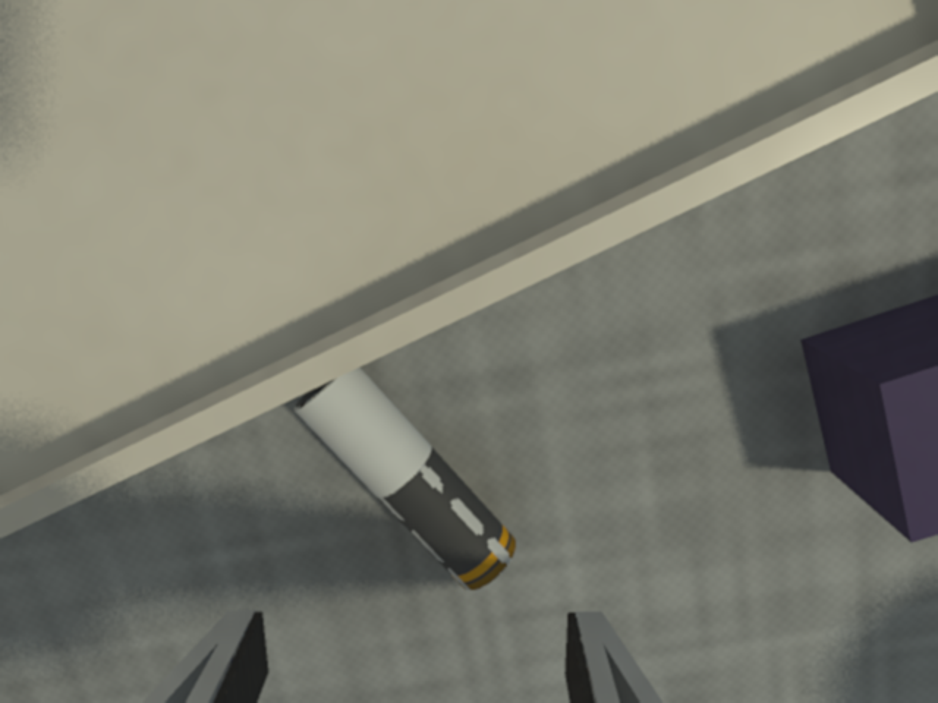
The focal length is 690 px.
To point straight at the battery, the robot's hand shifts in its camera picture up.
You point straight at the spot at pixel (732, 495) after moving 64 mm right and 14 mm up.
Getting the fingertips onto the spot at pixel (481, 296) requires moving 11 mm right, 60 mm up and 10 mm forward.
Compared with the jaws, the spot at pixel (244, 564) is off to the left.
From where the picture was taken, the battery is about 128 mm away.
